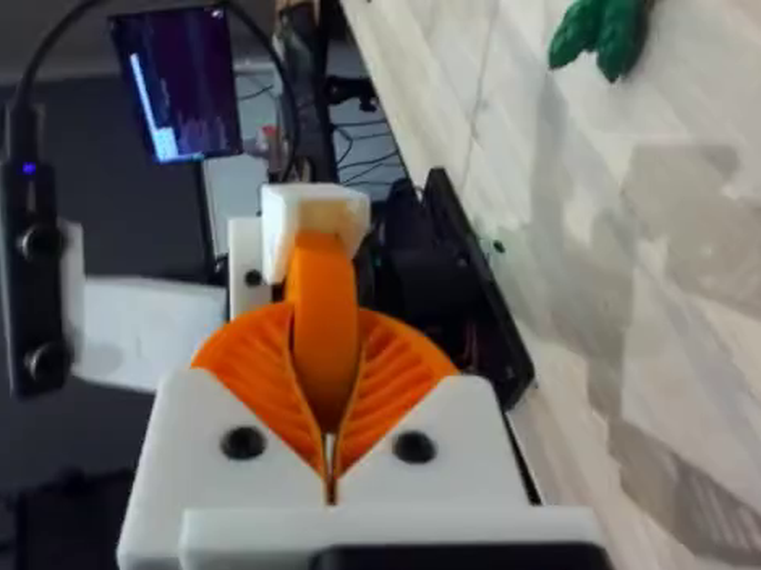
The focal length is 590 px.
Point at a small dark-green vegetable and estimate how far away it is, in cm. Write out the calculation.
Pixel: (607, 25)
Endpoints: (552, 34), (643, 42)
Size in pixels = sqrt((643 - 552)^2 + (42 - 34)^2) = 91 px
True size: about 3.9 cm
Depth = focal length * true size / size in pixels = 590 * 3.9 / 91 = 25.3 cm
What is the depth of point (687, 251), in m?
0.25
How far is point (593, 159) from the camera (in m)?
0.31
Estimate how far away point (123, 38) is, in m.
1.91
